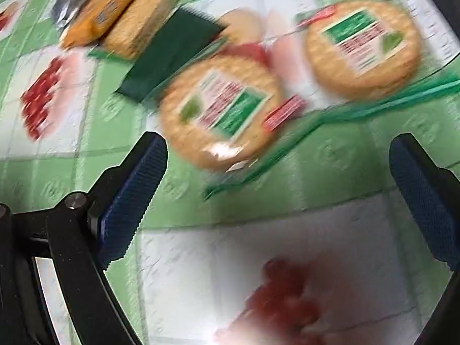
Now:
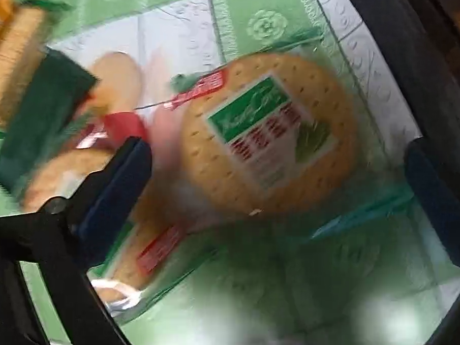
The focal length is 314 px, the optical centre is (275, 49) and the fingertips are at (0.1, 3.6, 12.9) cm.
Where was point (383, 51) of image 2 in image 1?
out of view
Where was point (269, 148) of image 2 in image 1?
[365, 46]
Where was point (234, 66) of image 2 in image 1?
[338, 5]
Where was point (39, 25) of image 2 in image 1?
out of view
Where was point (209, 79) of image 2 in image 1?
[322, 11]
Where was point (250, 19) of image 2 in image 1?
out of view
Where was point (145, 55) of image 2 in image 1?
[265, 10]
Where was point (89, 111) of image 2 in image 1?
[219, 43]
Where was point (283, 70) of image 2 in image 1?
[371, 7]
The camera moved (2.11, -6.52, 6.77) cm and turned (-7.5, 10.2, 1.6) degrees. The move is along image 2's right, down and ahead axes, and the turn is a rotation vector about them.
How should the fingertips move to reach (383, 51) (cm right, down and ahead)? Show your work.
In image 1: out of view, so can't triangulate
Depth by eye ≈ 13.7 cm
Right of the camera ≈ 4.9 cm
Down from the camera ≈ 0.1 cm
From the fingertips = (right, down, depth) - fingertips = (4.9, 0.1, 13.7) - (0.1, 3.6, 12.9) = (4.8, -3.5, 0.8) cm
Between the fingers? no
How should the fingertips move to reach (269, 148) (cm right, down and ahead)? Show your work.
In image 1: (365, 46)
Lens distortion: small
Without the rotation = (365, 46) rotated by (7.5, -10.2, -1.6) degrees = (307, 4)
Shift in y = 4 - 148 = -144 px
Pixels from centre = 4 - 49 = -45 px
Depth = (focal length · move down - pixels from centre · move ahead) / shift = (314 · (-6.52) - (-45) · 6.77) / (-144) = (-2047.28 - (-304.65)) / (-144) = -1742.63 / (-144) = 12.1 cm
Right of the camera ≈ -0.2 cm
Down from the camera ≈ 4.0 cm
From the fingertips = (right, down, depth) - fingertips = (-0.2, 4.0, 12.1) - (0.1, 3.6, 12.9) = (-0.3, 0.4, -0.8) cm
Between the fingers? yes
